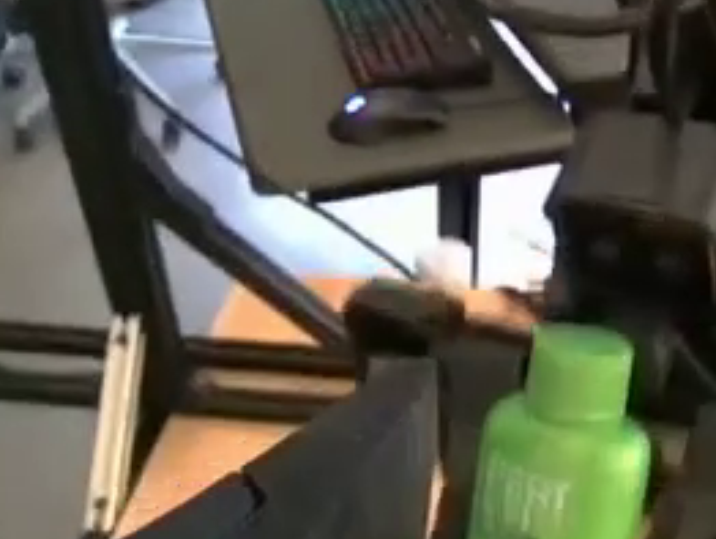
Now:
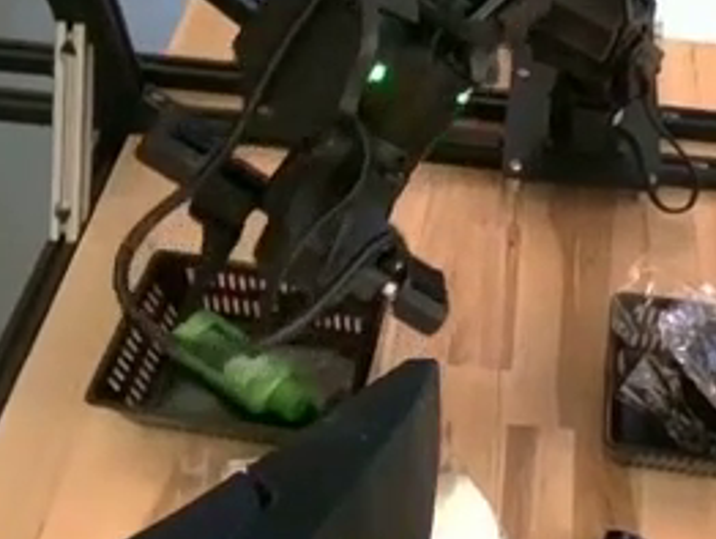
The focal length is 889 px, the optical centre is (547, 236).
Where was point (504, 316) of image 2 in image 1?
out of view
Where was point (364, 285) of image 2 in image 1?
out of view
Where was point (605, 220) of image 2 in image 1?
hidden
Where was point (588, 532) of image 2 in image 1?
out of view
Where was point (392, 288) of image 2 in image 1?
out of view
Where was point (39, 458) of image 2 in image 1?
out of view
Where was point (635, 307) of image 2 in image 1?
out of view
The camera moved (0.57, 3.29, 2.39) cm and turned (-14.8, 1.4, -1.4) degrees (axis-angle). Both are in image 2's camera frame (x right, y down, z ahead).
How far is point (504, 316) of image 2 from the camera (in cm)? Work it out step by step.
Same point in image 1: out of view, so can't triangulate
Depth by eye ~ 63.1 cm
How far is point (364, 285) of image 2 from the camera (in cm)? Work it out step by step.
Same point in image 1: out of view, so can't triangulate
Depth by eye ~ 45.8 cm
